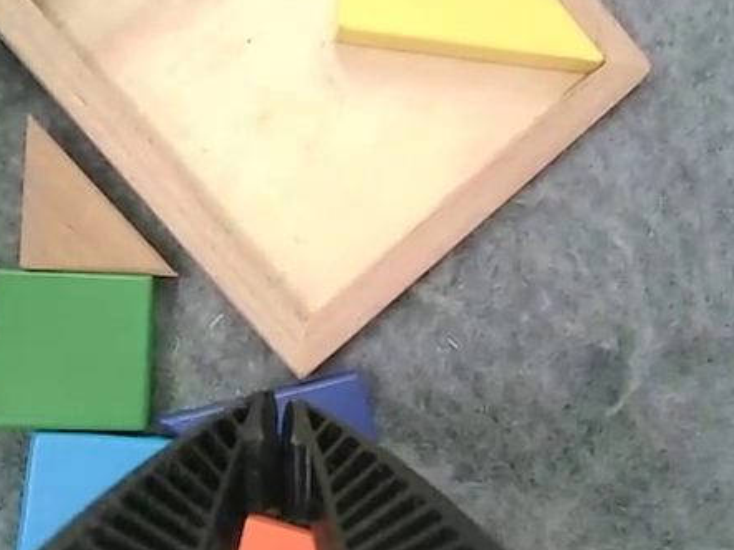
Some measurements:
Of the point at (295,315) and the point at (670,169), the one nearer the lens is the point at (295,315).
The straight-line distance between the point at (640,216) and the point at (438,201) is 58 mm.
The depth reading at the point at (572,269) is 210 mm.
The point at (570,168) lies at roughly 212 mm from the camera.
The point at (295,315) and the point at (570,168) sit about 87 mm from each other.
